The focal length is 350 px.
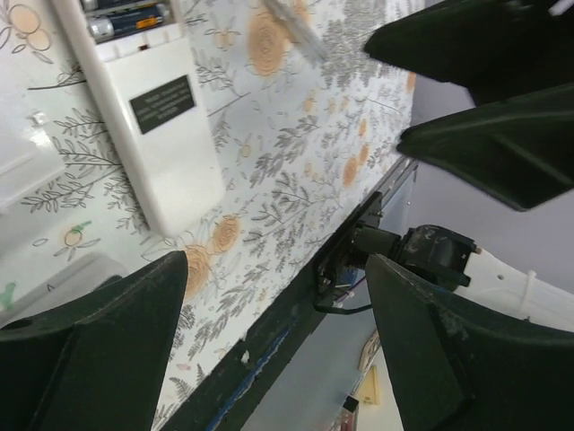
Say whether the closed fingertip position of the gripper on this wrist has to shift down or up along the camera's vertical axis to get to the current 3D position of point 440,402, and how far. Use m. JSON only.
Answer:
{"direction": "down", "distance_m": 0.026}

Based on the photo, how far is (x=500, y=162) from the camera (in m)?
0.15

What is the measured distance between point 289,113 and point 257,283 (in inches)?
6.05

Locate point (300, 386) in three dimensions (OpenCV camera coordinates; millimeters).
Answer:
(30, 240, 501)

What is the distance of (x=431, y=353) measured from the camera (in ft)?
0.29

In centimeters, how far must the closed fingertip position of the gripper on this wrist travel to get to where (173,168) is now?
8.1

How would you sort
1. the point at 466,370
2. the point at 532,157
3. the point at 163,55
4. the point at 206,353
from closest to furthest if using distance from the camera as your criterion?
the point at 466,370, the point at 532,157, the point at 163,55, the point at 206,353

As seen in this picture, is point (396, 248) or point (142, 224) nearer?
point (142, 224)

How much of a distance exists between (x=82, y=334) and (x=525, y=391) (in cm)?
8.2

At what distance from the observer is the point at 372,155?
1.596 feet

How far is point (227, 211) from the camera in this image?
26.2cm

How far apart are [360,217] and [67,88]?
409 mm

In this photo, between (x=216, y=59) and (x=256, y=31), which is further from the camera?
(x=256, y=31)

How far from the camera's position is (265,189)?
29.4 cm

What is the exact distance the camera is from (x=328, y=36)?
0.31 metres

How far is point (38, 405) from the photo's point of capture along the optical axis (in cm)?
6.2

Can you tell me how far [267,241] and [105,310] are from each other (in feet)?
0.78

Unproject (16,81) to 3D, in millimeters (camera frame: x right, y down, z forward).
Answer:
(-103, -54, 136)

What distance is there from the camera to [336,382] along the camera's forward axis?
0.66m

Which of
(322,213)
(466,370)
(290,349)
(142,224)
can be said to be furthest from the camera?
(290,349)

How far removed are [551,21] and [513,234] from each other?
23.10 inches

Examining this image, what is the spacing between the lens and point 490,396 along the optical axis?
2.54 inches

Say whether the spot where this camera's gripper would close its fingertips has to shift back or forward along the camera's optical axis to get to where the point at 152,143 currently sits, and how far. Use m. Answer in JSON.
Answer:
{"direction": "forward", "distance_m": 0.023}

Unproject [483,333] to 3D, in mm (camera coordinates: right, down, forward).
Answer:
(39, 22, 67)

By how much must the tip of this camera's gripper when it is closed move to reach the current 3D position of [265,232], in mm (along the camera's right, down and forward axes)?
(-11, -6, 164)

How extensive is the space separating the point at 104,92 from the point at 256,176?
0.473 ft
